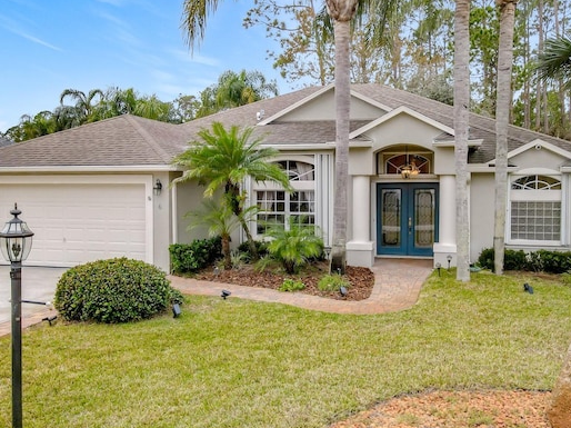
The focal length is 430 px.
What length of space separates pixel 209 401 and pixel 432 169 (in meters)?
11.0

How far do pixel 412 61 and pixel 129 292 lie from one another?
2654 centimetres

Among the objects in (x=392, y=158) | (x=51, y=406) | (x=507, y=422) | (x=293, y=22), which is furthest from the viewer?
(x=293, y=22)

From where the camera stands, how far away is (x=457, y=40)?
33.1 feet

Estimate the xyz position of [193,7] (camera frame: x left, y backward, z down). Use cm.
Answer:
(247, -1141, -558)

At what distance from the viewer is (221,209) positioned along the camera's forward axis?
456 inches

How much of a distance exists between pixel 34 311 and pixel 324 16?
11113 millimetres

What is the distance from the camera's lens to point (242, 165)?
36.7 ft

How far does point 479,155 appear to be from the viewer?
41.9 feet

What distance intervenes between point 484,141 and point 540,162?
185 cm

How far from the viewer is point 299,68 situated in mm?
28256

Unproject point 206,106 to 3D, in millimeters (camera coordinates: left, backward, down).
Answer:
(5593, -30069, -7623)

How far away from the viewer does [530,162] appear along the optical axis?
12.1 m

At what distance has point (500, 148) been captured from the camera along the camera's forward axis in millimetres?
10984

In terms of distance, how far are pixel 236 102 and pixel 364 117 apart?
14.0 metres

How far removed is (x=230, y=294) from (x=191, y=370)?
12.7ft

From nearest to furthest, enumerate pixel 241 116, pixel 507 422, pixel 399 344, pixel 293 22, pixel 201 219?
pixel 507 422, pixel 399 344, pixel 201 219, pixel 241 116, pixel 293 22

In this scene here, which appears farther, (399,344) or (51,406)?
(399,344)

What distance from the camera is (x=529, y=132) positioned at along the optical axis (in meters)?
14.6

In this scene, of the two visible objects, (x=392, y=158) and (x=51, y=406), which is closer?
(x=51, y=406)

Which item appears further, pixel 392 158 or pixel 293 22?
pixel 293 22

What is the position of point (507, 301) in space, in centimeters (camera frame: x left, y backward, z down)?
(-460, -874, 182)

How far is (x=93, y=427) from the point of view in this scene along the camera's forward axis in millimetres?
4563
